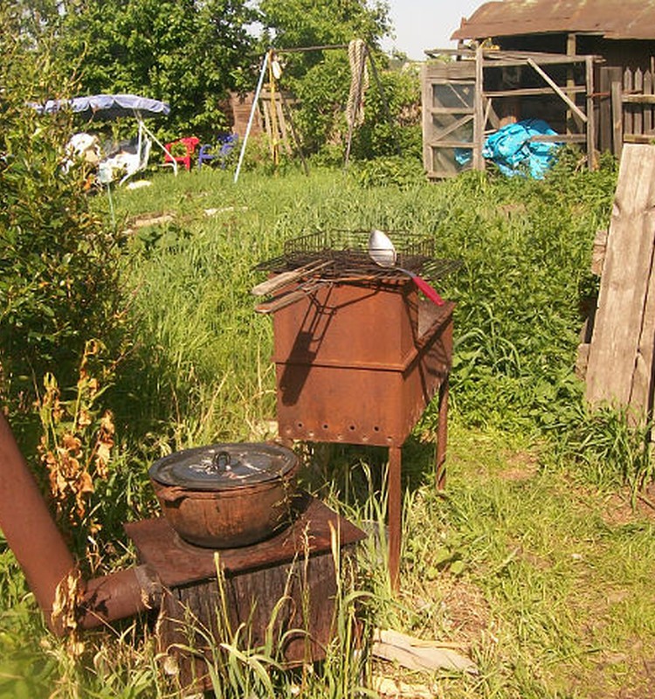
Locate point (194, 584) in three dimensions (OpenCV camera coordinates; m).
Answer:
(-0.45, 0.79, 3.10)

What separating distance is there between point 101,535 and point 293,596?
1.22 metres

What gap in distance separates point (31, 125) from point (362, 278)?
1541mm

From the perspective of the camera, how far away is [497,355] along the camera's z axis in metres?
6.26

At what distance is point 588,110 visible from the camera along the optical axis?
1452 centimetres

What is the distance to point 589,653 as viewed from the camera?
3906 mm

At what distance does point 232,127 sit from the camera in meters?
22.8

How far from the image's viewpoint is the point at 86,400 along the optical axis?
390 cm

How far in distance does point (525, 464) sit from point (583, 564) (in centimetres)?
119

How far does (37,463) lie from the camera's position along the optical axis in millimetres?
3812

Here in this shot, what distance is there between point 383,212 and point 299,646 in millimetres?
5642

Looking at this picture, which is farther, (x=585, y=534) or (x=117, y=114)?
(x=117, y=114)

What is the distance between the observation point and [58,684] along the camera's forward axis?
292cm

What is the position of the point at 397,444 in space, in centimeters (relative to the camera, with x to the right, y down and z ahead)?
(30, 40, 386)

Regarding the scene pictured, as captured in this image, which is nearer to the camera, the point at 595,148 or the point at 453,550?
the point at 453,550

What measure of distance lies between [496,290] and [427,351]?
2181mm

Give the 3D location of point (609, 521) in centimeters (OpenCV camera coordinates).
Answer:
(155, 94, 503)

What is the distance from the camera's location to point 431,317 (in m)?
4.58

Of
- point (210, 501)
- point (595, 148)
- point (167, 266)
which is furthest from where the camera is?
point (595, 148)

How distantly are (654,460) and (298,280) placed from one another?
275 centimetres

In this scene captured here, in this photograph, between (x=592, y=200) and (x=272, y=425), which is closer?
(x=272, y=425)

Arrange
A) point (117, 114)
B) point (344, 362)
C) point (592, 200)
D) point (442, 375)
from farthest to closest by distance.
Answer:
point (117, 114) > point (592, 200) > point (442, 375) > point (344, 362)

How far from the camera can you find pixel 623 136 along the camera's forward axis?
561 inches
